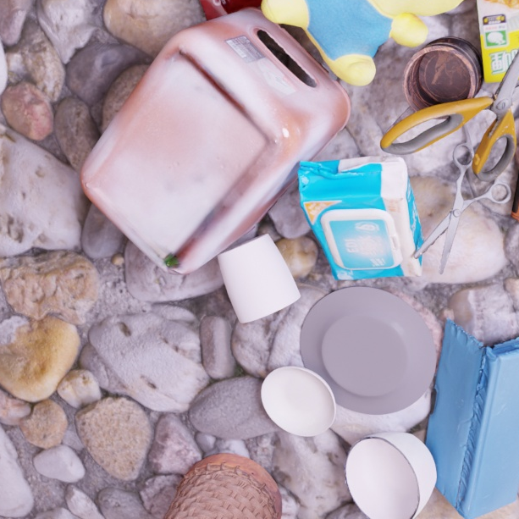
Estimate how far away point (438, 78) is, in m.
0.793
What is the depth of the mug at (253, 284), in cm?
96.6
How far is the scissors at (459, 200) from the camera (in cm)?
87.6
